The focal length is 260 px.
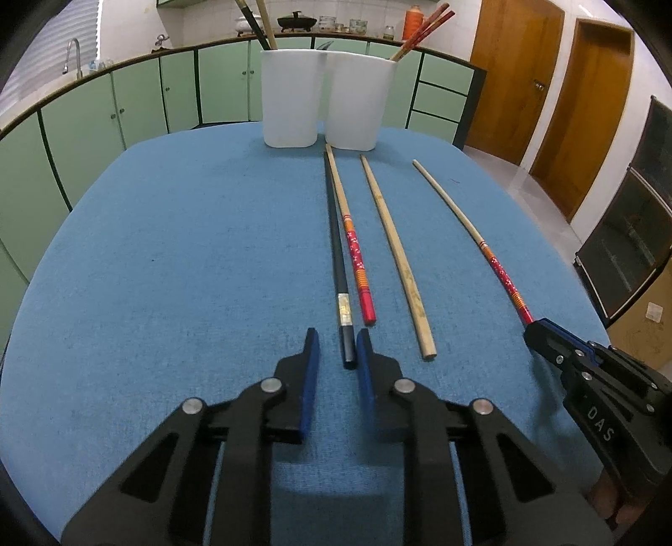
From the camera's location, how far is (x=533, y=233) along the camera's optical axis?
0.232m

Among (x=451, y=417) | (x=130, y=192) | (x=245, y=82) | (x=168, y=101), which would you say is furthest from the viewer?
(x=245, y=82)

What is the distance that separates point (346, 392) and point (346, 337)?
28mm

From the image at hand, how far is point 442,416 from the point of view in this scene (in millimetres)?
64

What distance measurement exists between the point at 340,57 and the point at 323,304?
246mm

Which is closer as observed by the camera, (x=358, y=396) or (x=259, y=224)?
(x=358, y=396)

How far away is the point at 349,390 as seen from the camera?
113 millimetres

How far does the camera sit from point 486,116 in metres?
1.804

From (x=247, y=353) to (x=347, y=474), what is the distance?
0.075 metres

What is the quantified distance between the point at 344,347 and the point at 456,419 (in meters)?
0.068

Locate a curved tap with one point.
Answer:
(78, 56)

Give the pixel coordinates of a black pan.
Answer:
(296, 21)

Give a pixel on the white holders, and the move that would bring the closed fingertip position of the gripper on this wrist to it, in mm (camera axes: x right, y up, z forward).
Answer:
[314,98], offset (-25, 229, 103)

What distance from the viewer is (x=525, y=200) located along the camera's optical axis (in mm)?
1489

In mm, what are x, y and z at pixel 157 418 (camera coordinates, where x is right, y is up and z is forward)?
(-87, -68, 88)

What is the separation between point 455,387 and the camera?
0.383 ft

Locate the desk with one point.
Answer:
[167,251]

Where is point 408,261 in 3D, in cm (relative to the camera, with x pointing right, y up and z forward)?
(4.8, 1.0, 17.3)

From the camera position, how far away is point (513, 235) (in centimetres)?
21.9

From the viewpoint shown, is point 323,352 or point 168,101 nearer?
point 323,352

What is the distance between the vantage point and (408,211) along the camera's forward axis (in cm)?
21.4
